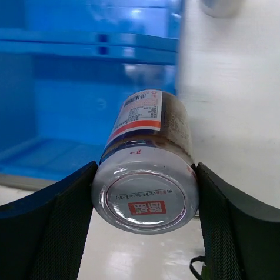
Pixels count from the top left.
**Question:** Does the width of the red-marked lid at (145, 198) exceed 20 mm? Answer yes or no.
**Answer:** yes

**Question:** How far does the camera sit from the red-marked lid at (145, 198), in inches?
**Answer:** 4.9 in

